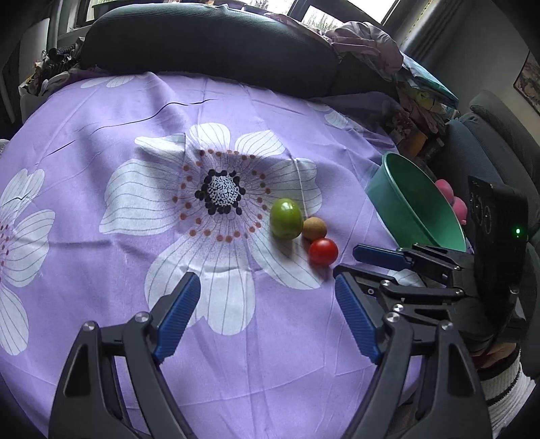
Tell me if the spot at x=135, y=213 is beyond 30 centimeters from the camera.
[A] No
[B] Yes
[A]
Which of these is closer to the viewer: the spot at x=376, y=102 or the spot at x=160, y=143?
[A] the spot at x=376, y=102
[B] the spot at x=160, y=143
[B]
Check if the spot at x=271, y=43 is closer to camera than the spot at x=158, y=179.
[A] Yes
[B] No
[B]
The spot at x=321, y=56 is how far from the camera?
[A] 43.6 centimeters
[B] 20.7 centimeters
[A]
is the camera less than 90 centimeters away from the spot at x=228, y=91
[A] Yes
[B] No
[A]
